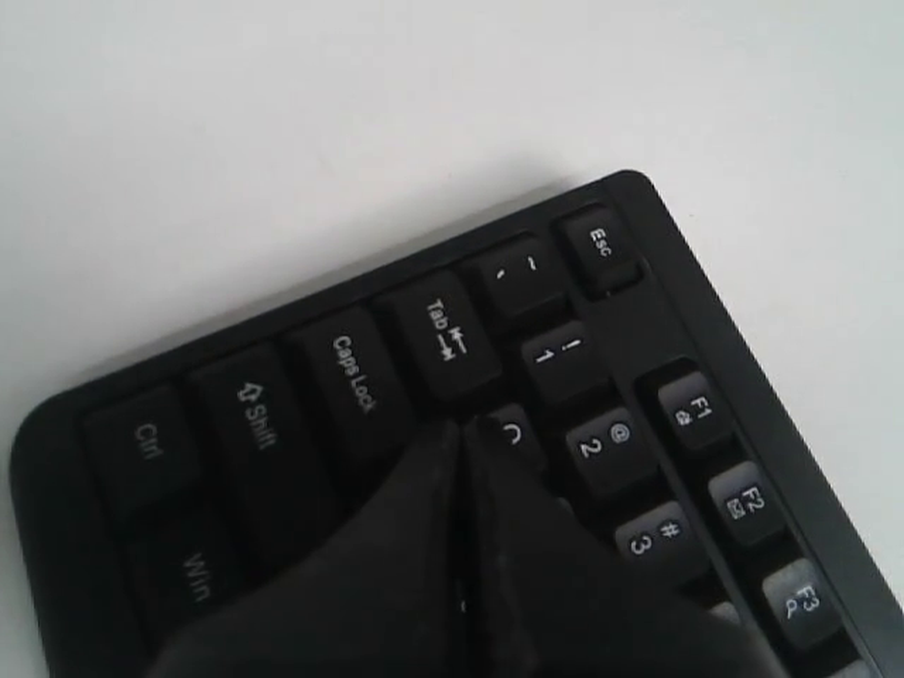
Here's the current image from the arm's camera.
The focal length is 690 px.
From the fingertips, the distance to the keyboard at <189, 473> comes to 0.048 m.
